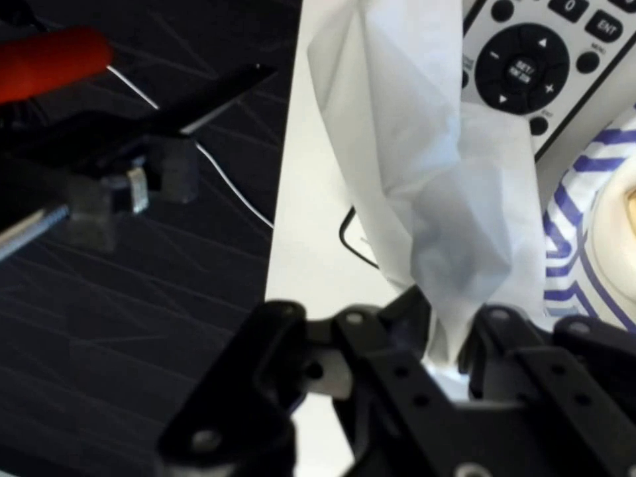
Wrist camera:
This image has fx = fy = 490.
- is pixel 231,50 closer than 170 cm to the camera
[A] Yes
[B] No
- A
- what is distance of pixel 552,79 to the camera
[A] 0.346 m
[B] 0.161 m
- B
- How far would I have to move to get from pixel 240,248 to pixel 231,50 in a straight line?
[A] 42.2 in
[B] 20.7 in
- B
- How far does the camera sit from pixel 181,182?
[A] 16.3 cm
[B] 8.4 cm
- A
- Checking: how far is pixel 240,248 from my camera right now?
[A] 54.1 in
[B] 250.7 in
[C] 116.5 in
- A
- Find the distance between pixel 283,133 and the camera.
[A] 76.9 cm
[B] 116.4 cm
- B
